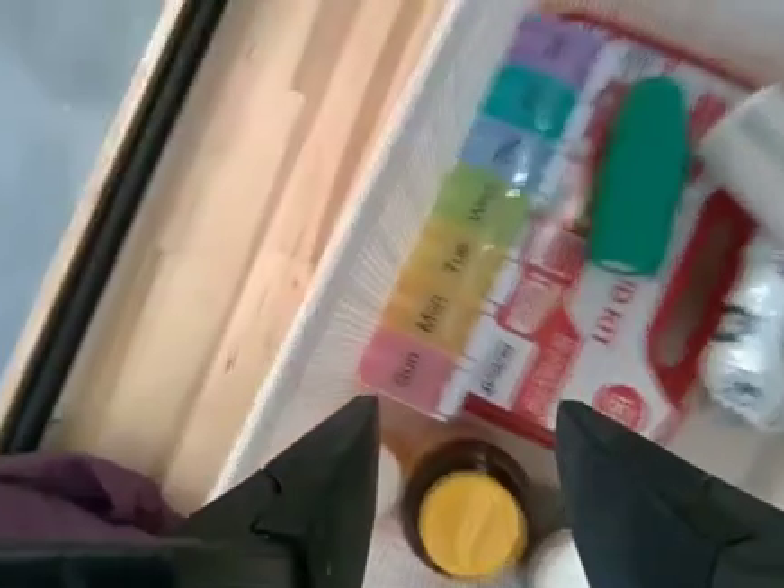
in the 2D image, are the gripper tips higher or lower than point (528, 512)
Higher.
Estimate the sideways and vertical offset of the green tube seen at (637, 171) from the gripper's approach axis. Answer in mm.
Right: 105 millimeters, then up: 28 millimeters.
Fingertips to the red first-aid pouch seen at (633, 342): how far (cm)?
Around 24.5 centimeters.
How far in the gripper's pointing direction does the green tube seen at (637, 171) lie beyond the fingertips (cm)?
Around 22.8 centimeters.
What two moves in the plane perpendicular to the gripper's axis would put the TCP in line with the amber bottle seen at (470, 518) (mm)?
Right: 12 millimeters, then down: 122 millimeters.
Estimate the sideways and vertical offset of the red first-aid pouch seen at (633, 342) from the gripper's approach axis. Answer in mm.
Right: 108 millimeters, then down: 64 millimeters.
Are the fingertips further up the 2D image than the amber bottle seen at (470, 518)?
Yes.
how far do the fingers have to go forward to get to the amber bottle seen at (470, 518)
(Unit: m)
Around 0.130 meters.
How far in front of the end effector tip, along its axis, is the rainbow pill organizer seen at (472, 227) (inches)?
Around 8.4 inches.
